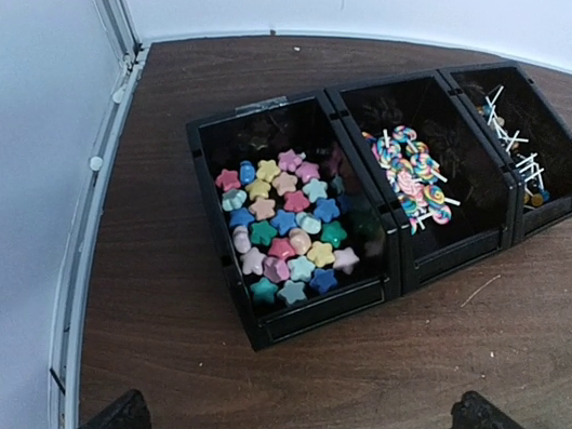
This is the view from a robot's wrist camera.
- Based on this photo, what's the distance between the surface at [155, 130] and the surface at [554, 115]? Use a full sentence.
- The estimated distance from the surface at [554, 115] to the surface at [155, 130] is 43.2 centimetres.
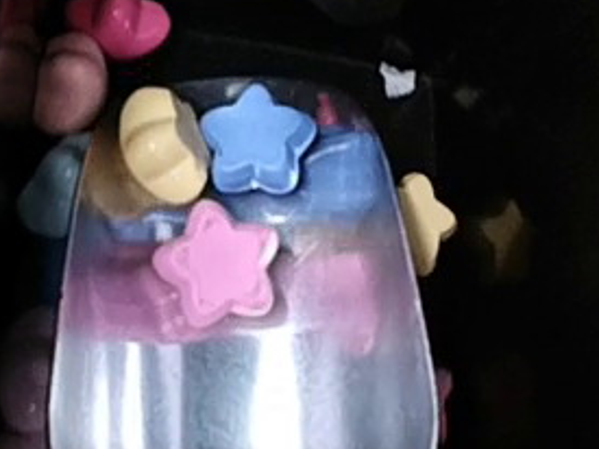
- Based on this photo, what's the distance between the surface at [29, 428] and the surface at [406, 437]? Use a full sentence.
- The estimated distance from the surface at [406, 437] to the surface at [29, 428] is 7.3 centimetres.
